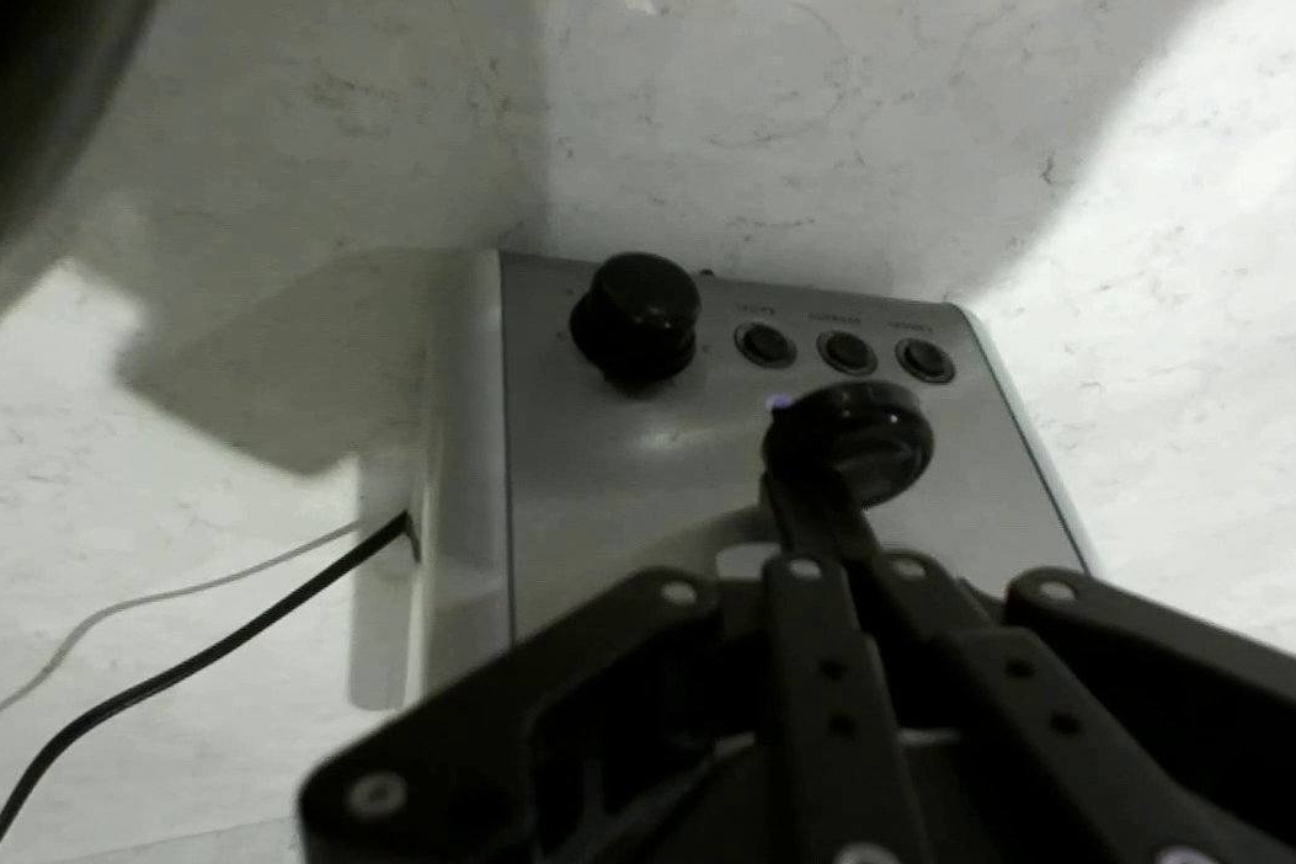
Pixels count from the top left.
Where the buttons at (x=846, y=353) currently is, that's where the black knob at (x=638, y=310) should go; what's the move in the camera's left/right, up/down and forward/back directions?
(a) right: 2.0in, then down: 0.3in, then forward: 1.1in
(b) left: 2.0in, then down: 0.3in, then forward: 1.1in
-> a
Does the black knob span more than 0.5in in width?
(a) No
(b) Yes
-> b
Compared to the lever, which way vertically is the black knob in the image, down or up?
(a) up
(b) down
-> a
